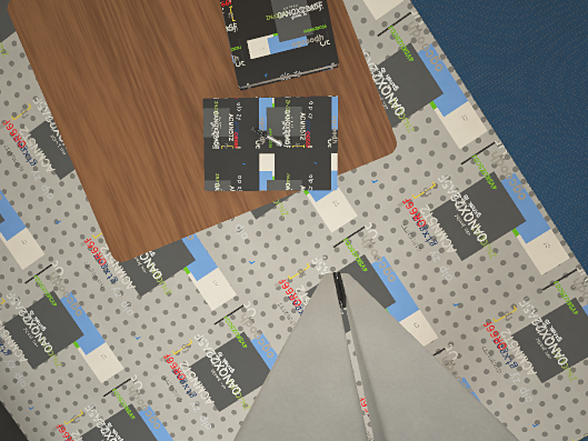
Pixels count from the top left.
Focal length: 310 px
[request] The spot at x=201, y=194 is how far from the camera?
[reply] 413 mm
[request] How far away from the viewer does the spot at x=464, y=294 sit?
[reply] 407 mm
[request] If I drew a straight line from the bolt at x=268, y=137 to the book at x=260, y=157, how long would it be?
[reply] 27 mm
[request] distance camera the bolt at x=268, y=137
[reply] 385 mm
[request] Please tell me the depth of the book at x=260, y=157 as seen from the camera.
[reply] 394 mm
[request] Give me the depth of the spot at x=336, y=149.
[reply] 390 mm
